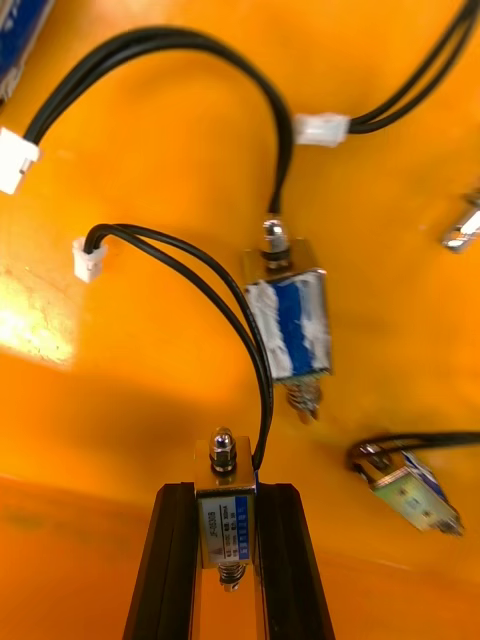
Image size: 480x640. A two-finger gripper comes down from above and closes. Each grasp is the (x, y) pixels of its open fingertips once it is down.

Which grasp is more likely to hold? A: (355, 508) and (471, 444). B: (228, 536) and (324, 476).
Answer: A

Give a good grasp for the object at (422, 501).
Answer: [[368, 507], [463, 450]]

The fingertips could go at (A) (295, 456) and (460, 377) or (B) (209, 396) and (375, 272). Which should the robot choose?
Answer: B

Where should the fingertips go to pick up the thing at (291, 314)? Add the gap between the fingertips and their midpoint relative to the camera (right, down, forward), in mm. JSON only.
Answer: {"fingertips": [[196, 352], [372, 248]], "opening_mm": 47, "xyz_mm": [11, -1, 91]}

